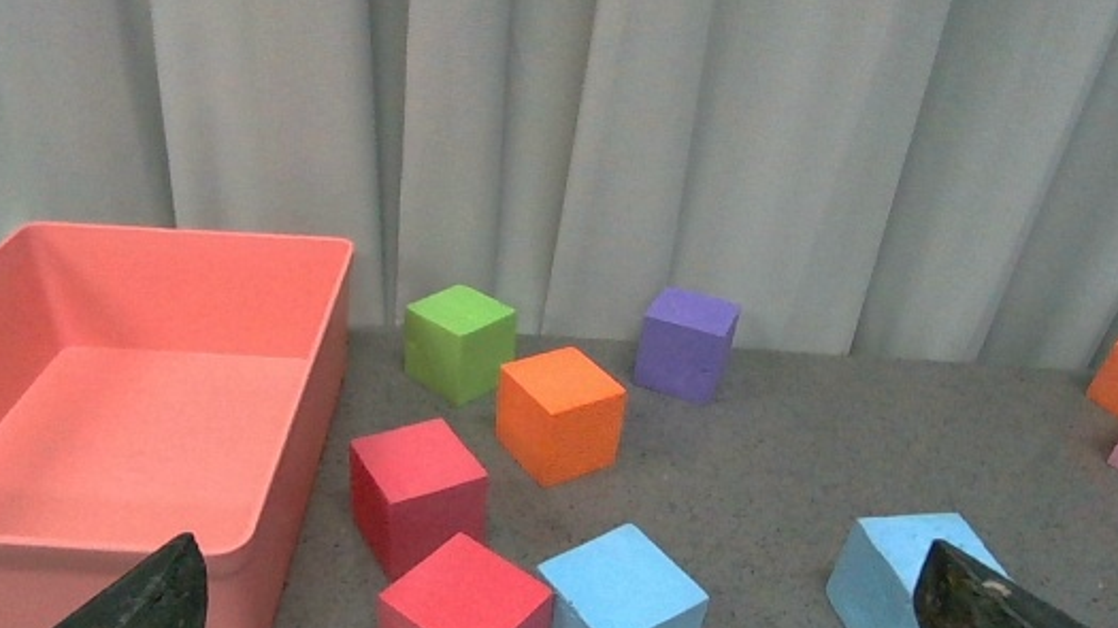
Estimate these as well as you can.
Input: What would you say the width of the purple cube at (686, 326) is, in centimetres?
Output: around 6.5 cm
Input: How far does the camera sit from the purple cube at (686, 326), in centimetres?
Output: around 63.3 cm
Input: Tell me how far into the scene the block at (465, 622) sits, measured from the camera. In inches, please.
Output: around 15.2 in
